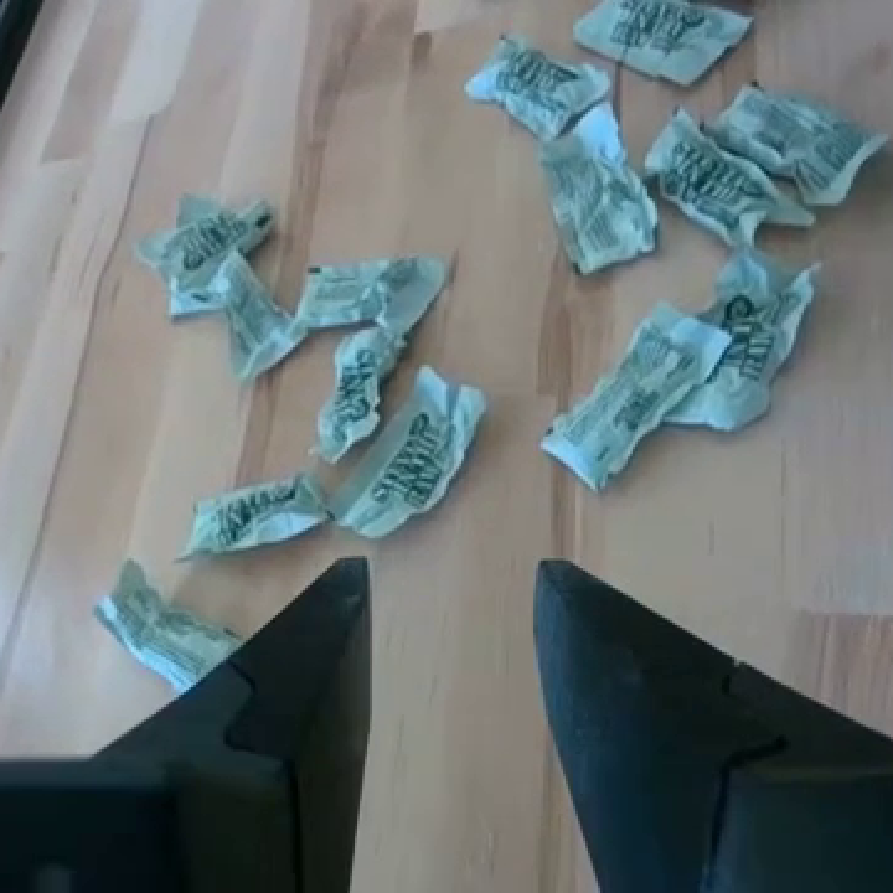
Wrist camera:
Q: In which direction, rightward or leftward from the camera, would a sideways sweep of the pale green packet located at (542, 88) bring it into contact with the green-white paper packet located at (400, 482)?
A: leftward
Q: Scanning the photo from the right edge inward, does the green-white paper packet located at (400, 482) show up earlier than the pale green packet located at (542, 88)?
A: no
